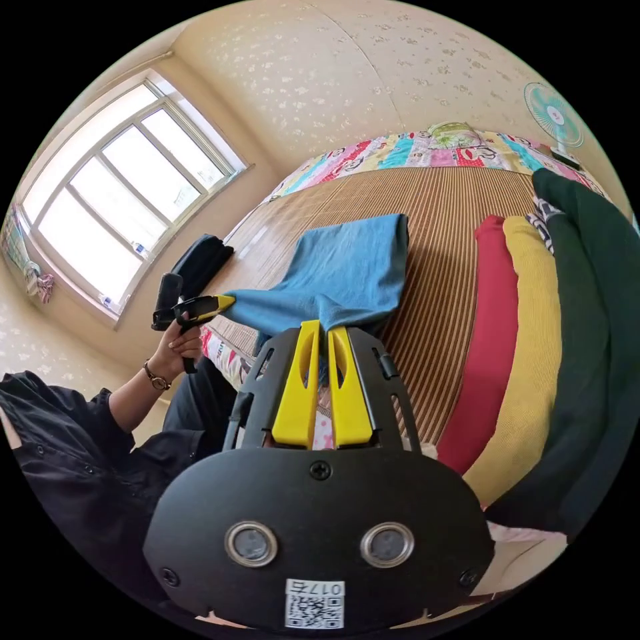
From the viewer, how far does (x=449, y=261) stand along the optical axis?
28.0 centimetres

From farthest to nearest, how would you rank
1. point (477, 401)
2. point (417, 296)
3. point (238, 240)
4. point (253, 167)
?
1. point (253, 167)
2. point (238, 240)
3. point (417, 296)
4. point (477, 401)

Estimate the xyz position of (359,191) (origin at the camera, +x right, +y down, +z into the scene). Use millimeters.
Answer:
(139, -488, 567)

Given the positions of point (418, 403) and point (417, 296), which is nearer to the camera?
point (418, 403)

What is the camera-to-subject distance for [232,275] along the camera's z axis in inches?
27.68

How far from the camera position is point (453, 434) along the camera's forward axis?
0.143m

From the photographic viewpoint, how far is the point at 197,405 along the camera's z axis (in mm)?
455

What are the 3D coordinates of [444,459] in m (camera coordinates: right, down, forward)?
(0.124, 0.132, 0.135)

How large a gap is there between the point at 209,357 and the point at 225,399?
0.446 feet

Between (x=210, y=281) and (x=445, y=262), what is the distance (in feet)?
3.111

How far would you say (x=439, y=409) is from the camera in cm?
18.8

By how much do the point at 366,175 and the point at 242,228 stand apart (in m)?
0.795

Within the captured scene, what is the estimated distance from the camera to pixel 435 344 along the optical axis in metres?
0.230

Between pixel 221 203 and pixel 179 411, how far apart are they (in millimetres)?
1689

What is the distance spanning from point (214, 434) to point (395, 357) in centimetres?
51.0

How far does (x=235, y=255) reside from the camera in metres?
0.824

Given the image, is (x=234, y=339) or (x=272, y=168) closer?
(x=234, y=339)

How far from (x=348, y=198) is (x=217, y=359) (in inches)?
26.50

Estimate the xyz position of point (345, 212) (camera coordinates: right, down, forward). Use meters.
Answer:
(0.077, -0.362, 0.527)

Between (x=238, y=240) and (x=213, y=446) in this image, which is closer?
(x=213, y=446)

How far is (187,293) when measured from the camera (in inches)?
30.64

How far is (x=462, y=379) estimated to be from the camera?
0.192 meters

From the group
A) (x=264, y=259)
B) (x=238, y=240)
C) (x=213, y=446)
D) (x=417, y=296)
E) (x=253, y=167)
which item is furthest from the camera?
(x=253, y=167)
